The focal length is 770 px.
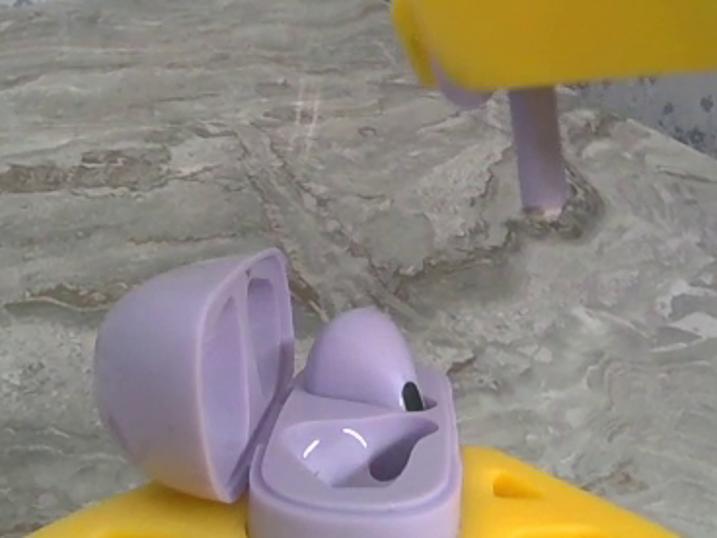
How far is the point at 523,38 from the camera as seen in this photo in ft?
0.246

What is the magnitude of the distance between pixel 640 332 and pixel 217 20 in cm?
40.2

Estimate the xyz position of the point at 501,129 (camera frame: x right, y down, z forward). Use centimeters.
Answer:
(10.4, -10.2, 55.7)

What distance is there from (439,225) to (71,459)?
24.3 cm

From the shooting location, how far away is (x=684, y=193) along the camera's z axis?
54.2 cm

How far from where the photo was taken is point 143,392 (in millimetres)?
64

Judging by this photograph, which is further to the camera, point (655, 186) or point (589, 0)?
point (655, 186)

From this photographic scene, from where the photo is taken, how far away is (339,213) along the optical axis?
16.62 inches

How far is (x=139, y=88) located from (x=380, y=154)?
0.162m

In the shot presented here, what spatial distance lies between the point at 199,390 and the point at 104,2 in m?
0.593

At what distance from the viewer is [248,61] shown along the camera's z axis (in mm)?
552

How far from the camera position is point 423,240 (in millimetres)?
420

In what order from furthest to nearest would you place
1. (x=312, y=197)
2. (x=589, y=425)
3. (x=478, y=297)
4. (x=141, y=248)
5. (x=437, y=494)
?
1. (x=312, y=197)
2. (x=478, y=297)
3. (x=141, y=248)
4. (x=589, y=425)
5. (x=437, y=494)

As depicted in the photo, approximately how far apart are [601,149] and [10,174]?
0.408 metres

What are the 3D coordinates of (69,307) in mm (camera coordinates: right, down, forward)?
(-122, 16, 320)

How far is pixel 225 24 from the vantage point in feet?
1.970

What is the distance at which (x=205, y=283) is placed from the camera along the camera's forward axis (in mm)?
70

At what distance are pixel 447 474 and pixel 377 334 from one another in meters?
0.018

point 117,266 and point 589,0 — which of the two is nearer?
point 589,0

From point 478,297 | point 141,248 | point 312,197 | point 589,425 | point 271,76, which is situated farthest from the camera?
point 271,76

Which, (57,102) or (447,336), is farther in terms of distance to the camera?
(57,102)

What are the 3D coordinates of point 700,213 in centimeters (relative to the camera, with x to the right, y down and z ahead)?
(23.1, -3.8, 52.2)

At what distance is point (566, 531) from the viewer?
6.9 cm
